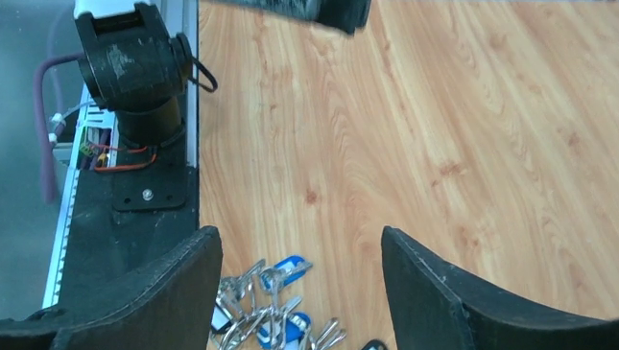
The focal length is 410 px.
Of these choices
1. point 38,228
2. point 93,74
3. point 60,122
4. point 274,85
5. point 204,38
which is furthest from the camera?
point 204,38

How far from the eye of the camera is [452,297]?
0.270 feet

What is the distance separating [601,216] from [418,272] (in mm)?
474

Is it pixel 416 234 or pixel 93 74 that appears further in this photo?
pixel 416 234

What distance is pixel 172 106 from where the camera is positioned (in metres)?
0.406

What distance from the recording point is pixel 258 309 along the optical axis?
14.12 inches

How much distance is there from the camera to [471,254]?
418 millimetres

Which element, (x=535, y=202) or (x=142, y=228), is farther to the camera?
(x=535, y=202)

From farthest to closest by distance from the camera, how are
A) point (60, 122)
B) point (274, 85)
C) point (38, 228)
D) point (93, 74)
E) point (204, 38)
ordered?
point (204, 38) → point (274, 85) → point (60, 122) → point (38, 228) → point (93, 74)

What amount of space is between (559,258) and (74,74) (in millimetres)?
585

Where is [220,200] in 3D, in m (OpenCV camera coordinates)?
(-0.092, 0.027, 0.422)

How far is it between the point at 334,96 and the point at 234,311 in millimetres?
288

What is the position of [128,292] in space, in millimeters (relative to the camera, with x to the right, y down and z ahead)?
(-39, 26, 88)

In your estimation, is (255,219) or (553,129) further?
(553,129)

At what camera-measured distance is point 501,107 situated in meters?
0.542

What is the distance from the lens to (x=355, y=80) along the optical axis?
0.540m

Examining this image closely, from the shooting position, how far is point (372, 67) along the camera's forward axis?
557mm

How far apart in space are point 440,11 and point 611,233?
0.395 meters

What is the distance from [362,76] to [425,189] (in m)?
0.180

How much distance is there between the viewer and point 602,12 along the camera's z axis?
0.694m

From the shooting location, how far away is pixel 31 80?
47.7cm

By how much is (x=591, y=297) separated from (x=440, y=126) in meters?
0.243

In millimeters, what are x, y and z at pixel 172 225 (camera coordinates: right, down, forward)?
(-134, 50, 398)
